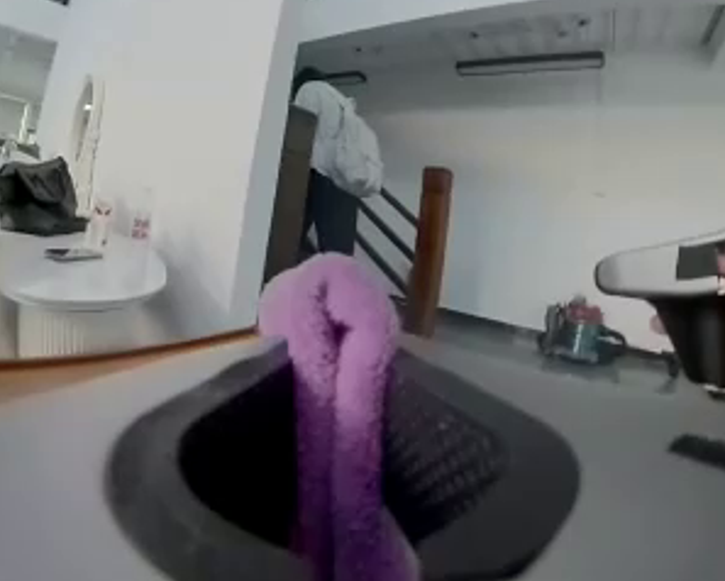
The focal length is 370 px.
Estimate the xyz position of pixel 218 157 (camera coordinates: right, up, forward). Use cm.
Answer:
(-42.5, 37.1, 97.4)

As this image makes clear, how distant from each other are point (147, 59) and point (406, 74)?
2.794 m

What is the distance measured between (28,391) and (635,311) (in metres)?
3.198

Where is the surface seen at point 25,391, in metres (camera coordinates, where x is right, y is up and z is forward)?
(-0.449, -0.179, 0.416)

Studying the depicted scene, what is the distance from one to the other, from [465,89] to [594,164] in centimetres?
135.7

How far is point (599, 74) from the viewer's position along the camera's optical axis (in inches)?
96.71

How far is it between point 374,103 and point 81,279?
11.641 ft

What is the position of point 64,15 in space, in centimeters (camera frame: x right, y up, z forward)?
(-331.5, 272.3, 246.4)

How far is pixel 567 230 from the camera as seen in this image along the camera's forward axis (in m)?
2.862

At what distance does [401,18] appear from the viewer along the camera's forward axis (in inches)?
79.18

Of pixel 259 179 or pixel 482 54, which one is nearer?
pixel 259 179

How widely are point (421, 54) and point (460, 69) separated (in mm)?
644

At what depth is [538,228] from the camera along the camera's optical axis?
2.980 m

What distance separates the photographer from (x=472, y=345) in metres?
2.942

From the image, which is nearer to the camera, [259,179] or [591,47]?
[259,179]

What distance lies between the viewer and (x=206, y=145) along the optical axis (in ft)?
3.308

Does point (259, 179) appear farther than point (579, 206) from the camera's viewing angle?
No

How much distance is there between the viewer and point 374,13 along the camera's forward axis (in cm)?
210.7

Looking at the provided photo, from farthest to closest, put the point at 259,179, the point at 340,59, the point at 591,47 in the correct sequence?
the point at 340,59 → the point at 591,47 → the point at 259,179

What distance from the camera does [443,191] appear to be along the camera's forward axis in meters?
2.058

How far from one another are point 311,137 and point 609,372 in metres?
2.668

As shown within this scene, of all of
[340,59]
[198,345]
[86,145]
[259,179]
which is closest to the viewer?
[198,345]

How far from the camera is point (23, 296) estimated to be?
1.706 ft
